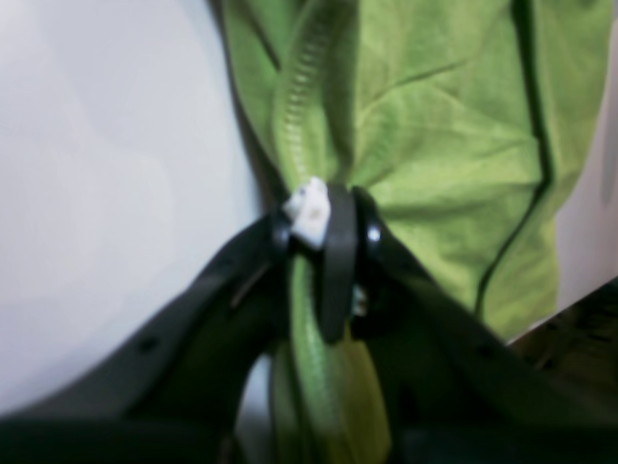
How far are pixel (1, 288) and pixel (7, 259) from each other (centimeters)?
0.6cm
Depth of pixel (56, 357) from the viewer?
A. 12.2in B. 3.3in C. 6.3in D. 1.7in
B. 3.3in
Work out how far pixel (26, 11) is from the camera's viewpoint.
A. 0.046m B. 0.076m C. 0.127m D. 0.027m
B. 0.076m
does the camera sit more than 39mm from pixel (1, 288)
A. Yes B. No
A. Yes
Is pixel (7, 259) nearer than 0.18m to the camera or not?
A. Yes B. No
A. Yes
